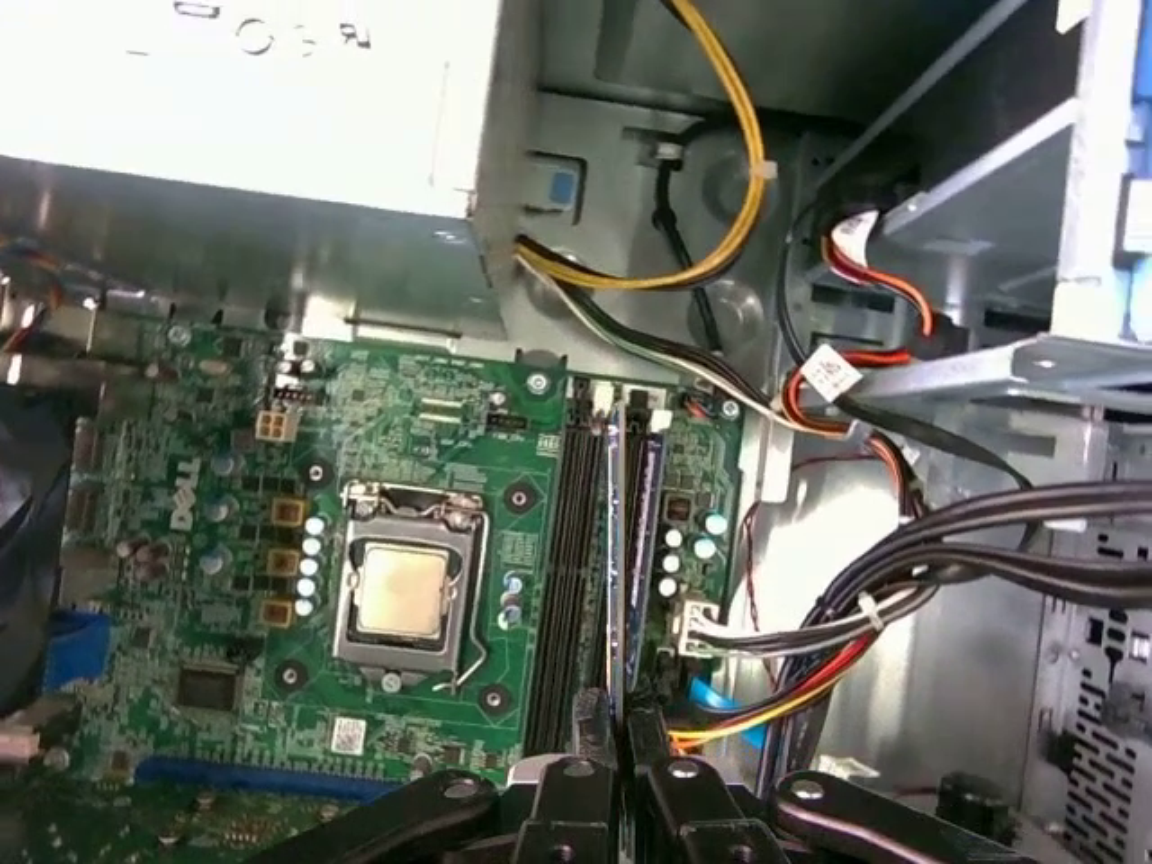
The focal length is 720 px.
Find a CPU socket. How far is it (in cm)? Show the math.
Position in the image: (414, 540)
Edges: (396, 670), (419, 488)
Apparent size = sqrt((419 - 396)^2 + (670 - 488)^2) = 183 px
Physical size: about 6.6 cm
Depth = focal length * physical size / apparent size = 720 * 6.6 / 183 = 26.0 cm
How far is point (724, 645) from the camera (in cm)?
23.2
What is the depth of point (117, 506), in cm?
25.8
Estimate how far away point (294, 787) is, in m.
0.250
